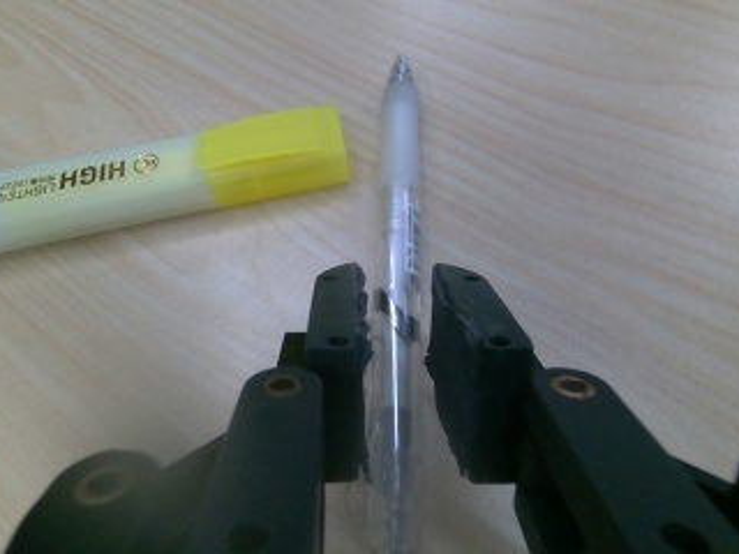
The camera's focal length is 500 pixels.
deeper object, the spot at pixel (509, 65) vs the yellow highlighter at pixel (139, 181) ... The spot at pixel (509, 65)
deeper object, the spot at pixel (735, 393) vs the spot at pixel (553, 33) ... The spot at pixel (553, 33)
deeper object, the spot at pixel (578, 409) vs the spot at pixel (38, 384) ... The spot at pixel (38, 384)
the spot at pixel (670, 312) distance to camera ... 13 centimeters
